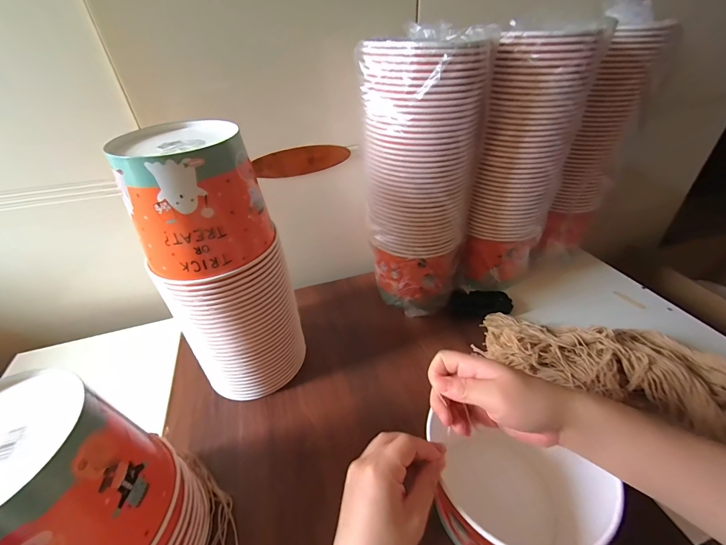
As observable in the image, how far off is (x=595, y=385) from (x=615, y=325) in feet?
0.740

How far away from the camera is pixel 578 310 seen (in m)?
0.634

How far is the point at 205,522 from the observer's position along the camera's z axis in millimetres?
370

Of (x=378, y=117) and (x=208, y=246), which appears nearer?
(x=208, y=246)

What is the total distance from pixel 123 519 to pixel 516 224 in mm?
625

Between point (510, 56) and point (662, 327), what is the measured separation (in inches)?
21.54

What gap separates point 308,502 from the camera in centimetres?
39.1

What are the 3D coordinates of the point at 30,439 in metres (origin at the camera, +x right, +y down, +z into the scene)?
(-0.243, 0.121, 0.237)

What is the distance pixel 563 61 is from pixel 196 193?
1.531 feet

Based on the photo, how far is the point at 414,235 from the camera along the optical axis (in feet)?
1.722

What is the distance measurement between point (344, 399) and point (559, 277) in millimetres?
509

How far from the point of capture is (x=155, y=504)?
28.7 centimetres

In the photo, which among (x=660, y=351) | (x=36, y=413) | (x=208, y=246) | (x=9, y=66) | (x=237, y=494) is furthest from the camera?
(x=9, y=66)

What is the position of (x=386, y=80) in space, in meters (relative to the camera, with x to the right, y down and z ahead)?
(0.030, -0.244, 0.413)

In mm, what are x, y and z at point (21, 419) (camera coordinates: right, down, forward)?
(-266, 114, 252)

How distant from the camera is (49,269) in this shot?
742 mm

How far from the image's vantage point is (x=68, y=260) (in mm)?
758

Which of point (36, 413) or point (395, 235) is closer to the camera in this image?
point (36, 413)

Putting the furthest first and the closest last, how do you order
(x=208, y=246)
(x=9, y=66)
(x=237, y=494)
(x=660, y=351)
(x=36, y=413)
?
1. (x=9, y=66)
2. (x=660, y=351)
3. (x=237, y=494)
4. (x=208, y=246)
5. (x=36, y=413)

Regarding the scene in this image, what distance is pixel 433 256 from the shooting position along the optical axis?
54.3cm

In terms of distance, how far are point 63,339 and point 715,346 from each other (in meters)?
1.357

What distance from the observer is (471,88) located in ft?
1.332
